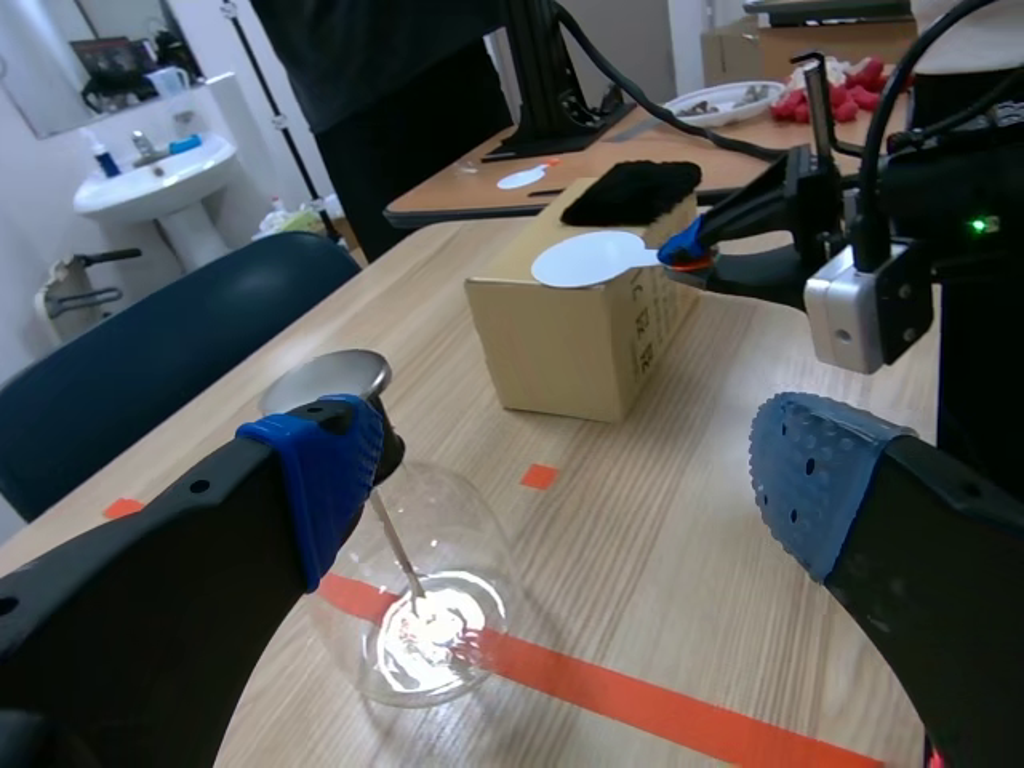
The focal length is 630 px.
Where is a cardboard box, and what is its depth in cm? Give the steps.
Position in the image: (570, 352)
Edges: (506, 249), (639, 390)
Size in pixels = √((639 - 506)² + (390 - 249)²) = 194 px
Physical size ≈ 12.9 cm
Distance from the camera = focal length × physical size / size in pixels = 630 × 12.9 / 194 = 41.9 cm
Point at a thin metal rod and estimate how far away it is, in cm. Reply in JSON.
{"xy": [404, 559], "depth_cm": 25.0}
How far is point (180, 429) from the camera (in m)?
0.558
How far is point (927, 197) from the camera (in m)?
0.274
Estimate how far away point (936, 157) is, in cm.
27.5
